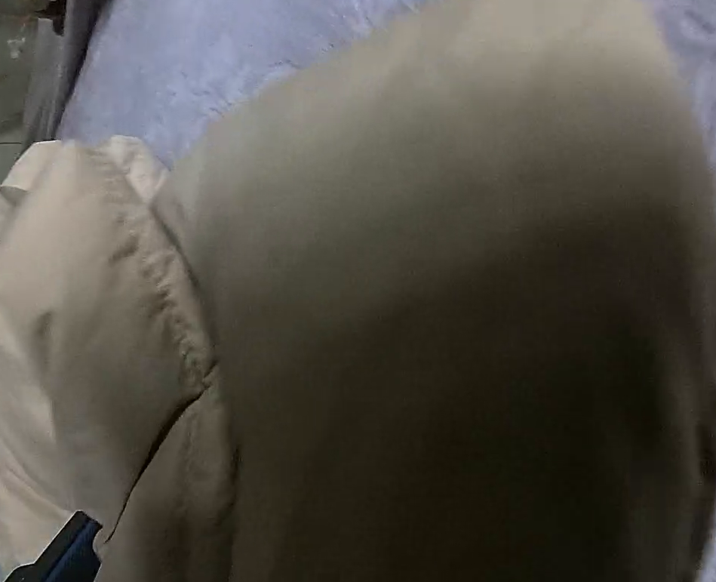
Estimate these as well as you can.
Find the depth of pixel (116, 109). (Unit: inches) Digits only.
Answer:
14.4
Which is closer to the camera if you compare pixel (241, 68) and pixel (5, 88)?
Answer:
pixel (241, 68)
Please report the distance between the lens and pixel (389, 6). (Unit: inches) Digits only.
Answer:
5.0
